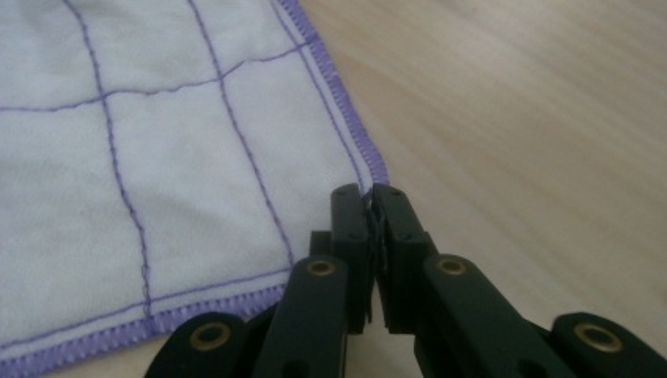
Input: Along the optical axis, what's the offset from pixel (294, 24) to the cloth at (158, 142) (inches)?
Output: Approx. -1.2 inches.
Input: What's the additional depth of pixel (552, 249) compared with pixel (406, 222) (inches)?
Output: Approx. 2.2 inches.
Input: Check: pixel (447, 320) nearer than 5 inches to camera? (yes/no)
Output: Yes.
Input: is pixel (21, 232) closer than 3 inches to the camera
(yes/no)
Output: No.
